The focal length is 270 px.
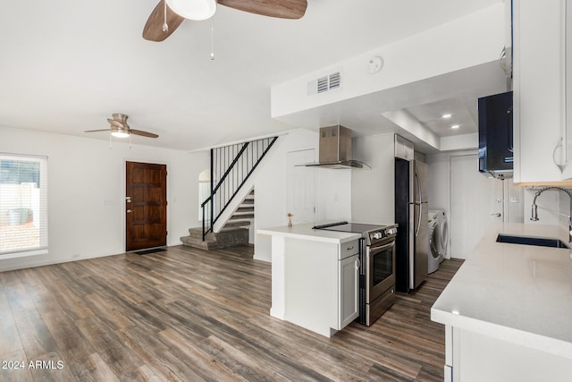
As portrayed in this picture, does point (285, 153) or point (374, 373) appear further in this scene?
point (285, 153)

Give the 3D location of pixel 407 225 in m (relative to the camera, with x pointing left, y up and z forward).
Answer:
(-1.62, -0.47, 3.61)

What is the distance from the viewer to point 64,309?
3.06m

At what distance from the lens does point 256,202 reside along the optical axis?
5.66 m

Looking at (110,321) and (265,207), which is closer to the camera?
(110,321)

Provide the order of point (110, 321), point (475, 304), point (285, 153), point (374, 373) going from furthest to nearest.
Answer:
point (285, 153) > point (110, 321) > point (374, 373) > point (475, 304)

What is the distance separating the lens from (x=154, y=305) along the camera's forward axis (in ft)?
10.5

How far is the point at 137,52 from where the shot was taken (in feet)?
7.37

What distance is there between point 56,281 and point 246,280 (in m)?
2.89

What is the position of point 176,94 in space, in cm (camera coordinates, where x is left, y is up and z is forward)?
(132, 116, 325)

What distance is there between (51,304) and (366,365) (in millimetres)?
3608

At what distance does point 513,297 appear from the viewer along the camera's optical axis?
104 cm

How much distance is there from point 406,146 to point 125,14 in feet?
12.3

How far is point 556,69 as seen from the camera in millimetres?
1041

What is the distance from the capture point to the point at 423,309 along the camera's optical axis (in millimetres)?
3070

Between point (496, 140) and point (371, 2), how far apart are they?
3.58 ft

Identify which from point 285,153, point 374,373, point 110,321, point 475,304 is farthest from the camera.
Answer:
point 285,153

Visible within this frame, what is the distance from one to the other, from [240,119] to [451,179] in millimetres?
4258

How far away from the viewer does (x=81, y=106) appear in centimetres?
363

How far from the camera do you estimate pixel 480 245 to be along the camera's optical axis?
210cm

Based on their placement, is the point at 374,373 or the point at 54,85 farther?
the point at 54,85

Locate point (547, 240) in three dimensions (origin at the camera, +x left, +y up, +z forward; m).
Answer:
(-2.24, -0.42, 2.31)

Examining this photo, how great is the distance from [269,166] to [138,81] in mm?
2976
